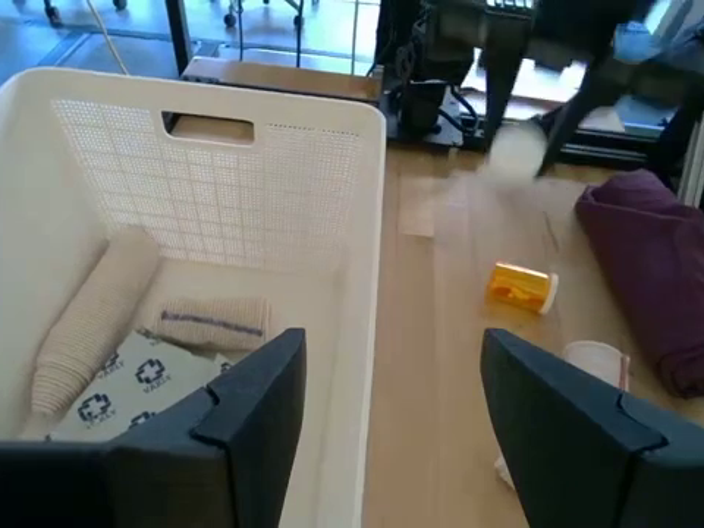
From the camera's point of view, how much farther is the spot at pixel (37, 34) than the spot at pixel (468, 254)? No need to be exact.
About 2130 mm
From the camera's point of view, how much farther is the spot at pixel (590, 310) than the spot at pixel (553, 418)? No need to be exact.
About 488 mm
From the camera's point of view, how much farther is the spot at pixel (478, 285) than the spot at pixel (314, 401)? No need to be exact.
About 119 mm
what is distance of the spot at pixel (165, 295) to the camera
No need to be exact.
About 502 mm
